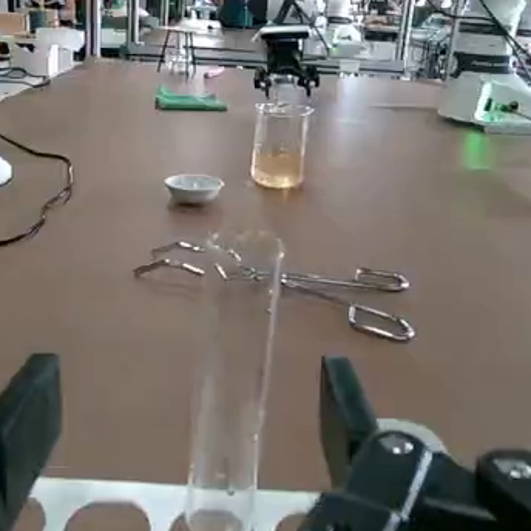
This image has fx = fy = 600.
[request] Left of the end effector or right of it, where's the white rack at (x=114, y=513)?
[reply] Going by the photo, left.
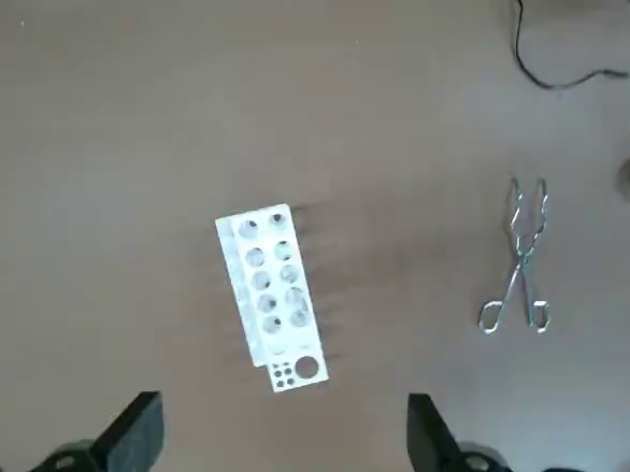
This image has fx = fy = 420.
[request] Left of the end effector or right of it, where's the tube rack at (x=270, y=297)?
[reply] Going by the photo, left.
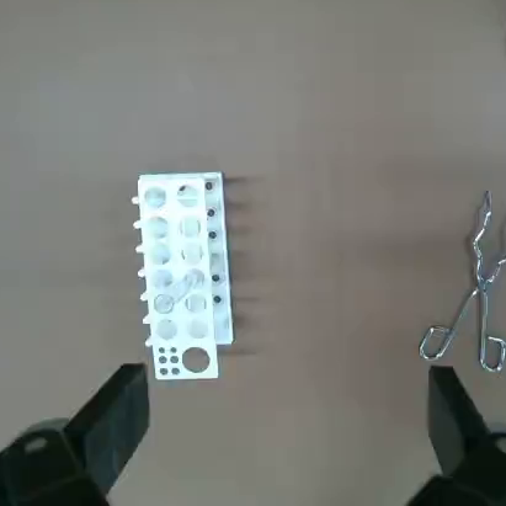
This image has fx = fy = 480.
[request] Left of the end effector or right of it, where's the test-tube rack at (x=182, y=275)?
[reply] Going by the photo, left.
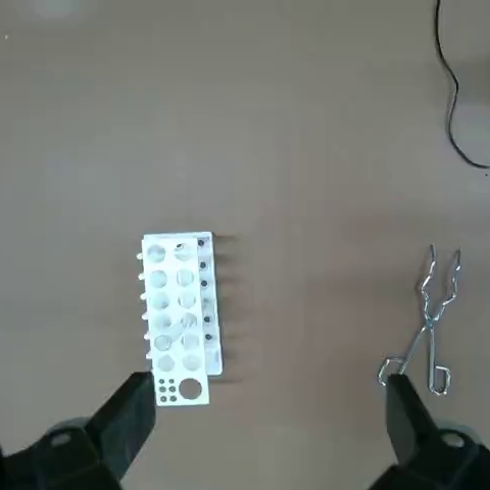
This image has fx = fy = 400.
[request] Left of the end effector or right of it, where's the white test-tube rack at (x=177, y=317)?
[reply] Going by the photo, left.
